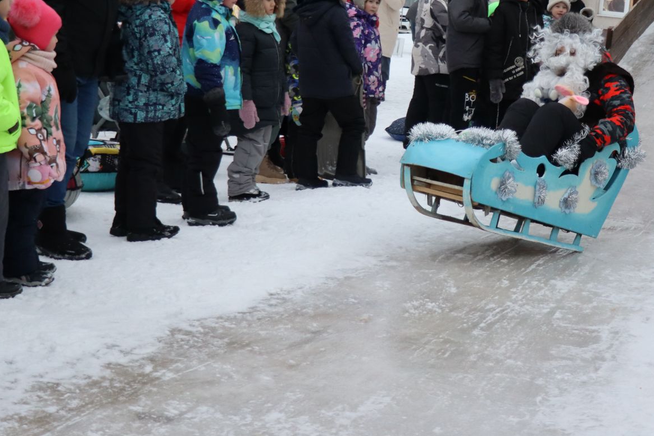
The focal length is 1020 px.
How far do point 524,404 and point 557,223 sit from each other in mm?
2429

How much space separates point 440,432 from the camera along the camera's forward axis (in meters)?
3.63

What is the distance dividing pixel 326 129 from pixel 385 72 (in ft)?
11.9

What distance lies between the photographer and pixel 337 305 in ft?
16.5

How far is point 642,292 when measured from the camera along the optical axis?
18.1 feet

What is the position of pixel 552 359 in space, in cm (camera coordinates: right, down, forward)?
(99, 62, 444)

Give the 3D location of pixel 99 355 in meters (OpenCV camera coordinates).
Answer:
(-0.90, 0.55, 4.17)

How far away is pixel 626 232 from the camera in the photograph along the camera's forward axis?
273 inches

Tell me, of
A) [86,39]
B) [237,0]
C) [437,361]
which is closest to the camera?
[437,361]

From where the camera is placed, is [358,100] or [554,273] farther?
[358,100]

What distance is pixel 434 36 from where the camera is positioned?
942cm

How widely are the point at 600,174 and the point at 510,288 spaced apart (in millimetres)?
1225

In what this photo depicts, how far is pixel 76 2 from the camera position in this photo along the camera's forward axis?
5499 millimetres

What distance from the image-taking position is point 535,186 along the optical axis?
6.00 meters

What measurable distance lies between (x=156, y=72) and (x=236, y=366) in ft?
7.56

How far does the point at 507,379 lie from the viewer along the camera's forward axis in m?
4.17

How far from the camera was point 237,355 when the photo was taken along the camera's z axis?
428cm

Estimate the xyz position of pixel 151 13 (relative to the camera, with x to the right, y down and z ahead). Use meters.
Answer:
(-0.98, -1.15, 5.84)

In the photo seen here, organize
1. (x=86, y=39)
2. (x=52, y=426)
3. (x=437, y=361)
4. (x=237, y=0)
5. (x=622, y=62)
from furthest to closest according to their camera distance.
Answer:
(x=622, y=62)
(x=237, y=0)
(x=86, y=39)
(x=437, y=361)
(x=52, y=426)

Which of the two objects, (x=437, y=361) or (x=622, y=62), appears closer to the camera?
(x=437, y=361)

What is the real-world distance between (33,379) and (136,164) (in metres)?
2.25

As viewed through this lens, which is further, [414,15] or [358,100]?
[414,15]

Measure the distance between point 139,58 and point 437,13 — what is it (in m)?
4.26
